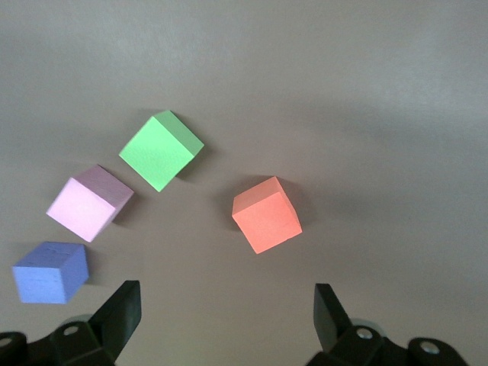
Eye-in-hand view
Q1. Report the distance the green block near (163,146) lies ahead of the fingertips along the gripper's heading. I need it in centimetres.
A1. 16.2cm

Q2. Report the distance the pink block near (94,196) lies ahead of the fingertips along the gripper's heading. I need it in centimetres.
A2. 18.1cm

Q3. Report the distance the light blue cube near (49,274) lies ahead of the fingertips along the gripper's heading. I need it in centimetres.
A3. 21.4cm

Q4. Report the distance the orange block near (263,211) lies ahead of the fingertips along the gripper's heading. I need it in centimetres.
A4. 17.8cm

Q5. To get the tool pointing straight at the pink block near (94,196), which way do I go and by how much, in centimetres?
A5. 16.7cm to the left, then 3.5cm up

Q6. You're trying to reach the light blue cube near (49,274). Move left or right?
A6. left

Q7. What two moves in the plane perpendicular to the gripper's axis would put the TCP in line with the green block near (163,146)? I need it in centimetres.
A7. 7.9cm to the left, then 9.1cm up

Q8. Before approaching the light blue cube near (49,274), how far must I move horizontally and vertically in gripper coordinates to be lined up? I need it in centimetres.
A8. 24.8cm to the left, then 7.3cm down

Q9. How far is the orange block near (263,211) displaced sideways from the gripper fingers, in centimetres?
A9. 3.0cm to the right

